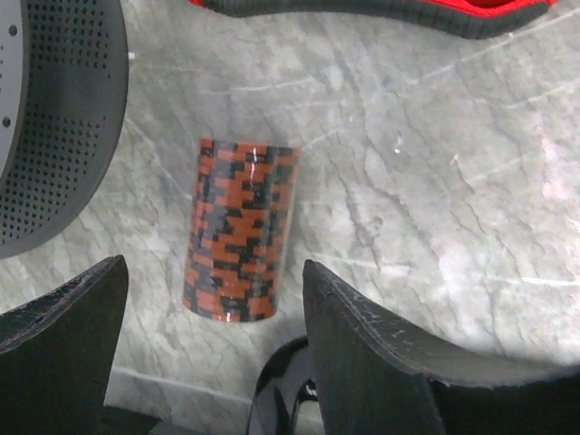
> Assess if the red-and-black chip roll at (241, 230) is at a larger distance from the camera than the point at (165, 225). Reply YES or NO.
NO.
> closer to camera: the point at (298, 69) or the point at (64, 223)? Use a full sentence.
Of the point at (64, 223) and the point at (298, 69), the one nearer the lens is the point at (298, 69).
> Range to the point at (432, 314)? I need it in millimeters. Use a full sentence.
The z-distance from the camera to the point at (432, 314) is 193 millimeters.
> Tell me how far into the scene the point at (93, 421) sits, measured from the camera. I need it in millimeters. Use a full sentence.
Judging by eye, the point at (93, 421) is 112 millimeters from the camera.
